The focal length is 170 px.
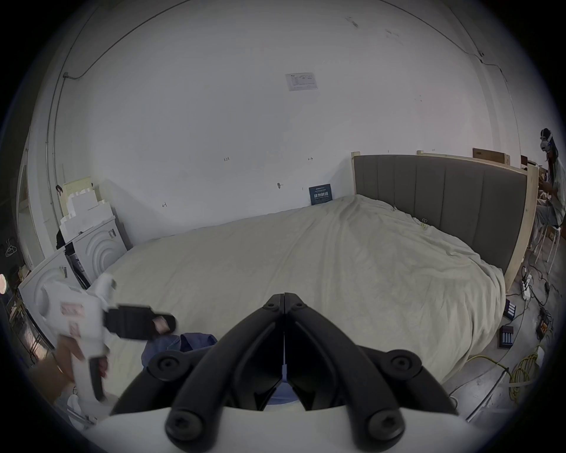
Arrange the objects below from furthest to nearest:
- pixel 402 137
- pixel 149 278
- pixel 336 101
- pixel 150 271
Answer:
pixel 402 137
pixel 336 101
pixel 150 271
pixel 149 278

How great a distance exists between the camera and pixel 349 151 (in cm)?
117.6

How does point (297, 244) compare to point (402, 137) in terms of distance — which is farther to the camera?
point (402, 137)

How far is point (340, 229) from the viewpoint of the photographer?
0.697 metres

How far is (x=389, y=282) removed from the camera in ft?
1.239

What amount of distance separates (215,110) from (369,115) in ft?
4.040

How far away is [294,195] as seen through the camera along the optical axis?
4.169ft

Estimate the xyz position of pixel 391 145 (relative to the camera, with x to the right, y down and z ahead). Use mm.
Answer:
(958, -717, 1169)

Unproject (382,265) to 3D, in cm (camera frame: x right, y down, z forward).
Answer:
(30.1, 11.8, 43.8)

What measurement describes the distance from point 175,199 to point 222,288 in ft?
3.472

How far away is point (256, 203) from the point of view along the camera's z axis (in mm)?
1263

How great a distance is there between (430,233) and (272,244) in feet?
2.111

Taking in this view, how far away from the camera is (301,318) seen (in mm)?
78

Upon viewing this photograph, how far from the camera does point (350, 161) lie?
1202 millimetres

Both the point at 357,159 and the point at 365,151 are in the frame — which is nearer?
the point at 357,159

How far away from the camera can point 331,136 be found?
3.698 feet

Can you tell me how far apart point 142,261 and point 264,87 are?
145.7cm

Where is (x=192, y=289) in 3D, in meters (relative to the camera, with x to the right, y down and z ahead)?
(-0.319, 0.221, 0.513)

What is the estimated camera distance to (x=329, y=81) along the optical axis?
3.143 ft

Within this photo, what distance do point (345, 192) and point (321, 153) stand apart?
1.218 feet

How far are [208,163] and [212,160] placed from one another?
3.6 centimetres

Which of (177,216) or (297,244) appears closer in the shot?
(297,244)

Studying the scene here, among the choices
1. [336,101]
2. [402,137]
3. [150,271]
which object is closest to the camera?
[150,271]
